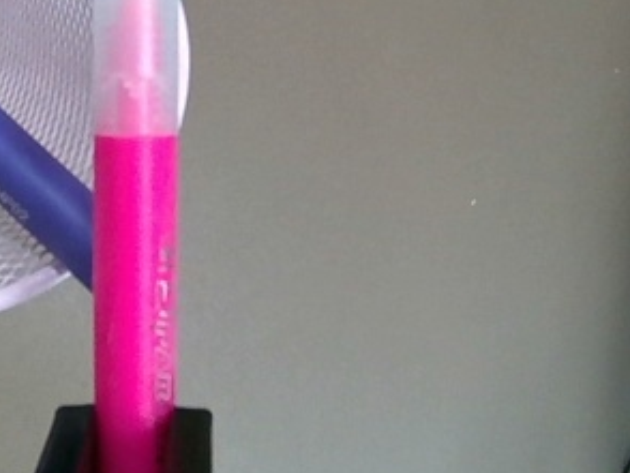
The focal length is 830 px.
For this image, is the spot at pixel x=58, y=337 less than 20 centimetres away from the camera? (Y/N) N
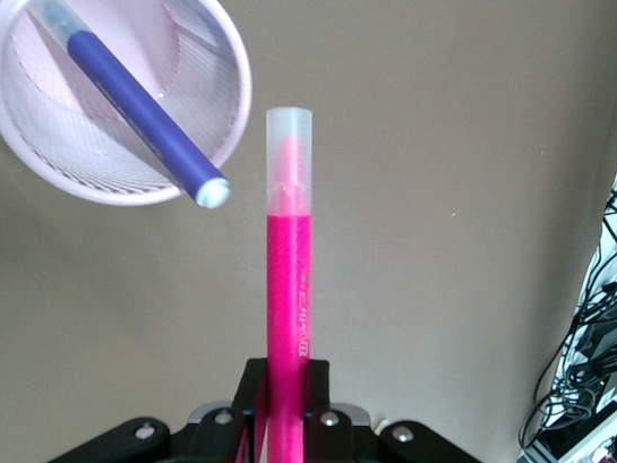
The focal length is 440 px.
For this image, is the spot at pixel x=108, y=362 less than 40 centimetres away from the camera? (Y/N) Y
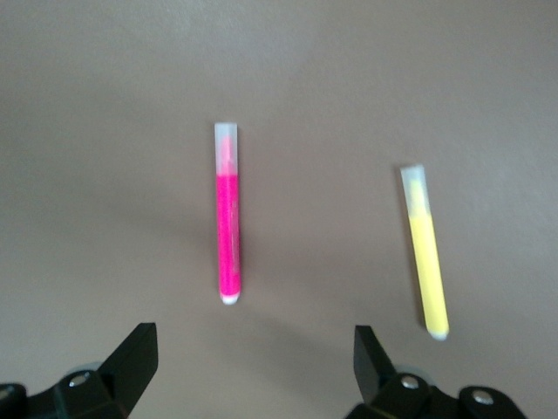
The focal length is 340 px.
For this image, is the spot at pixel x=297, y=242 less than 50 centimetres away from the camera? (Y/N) Y
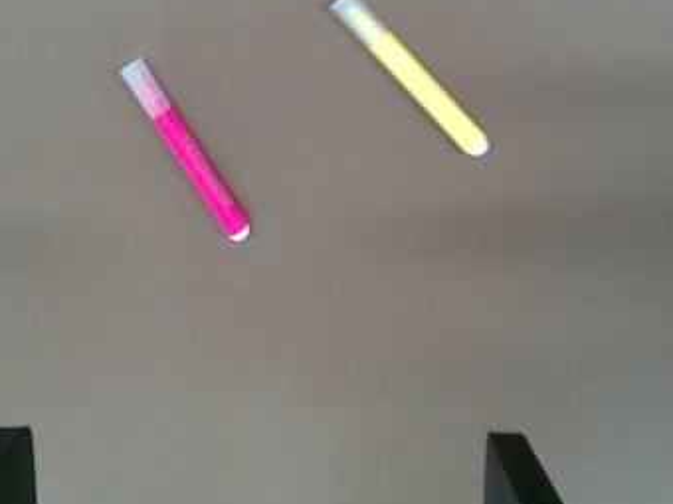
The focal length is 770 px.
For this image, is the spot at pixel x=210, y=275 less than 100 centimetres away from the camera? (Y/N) Y
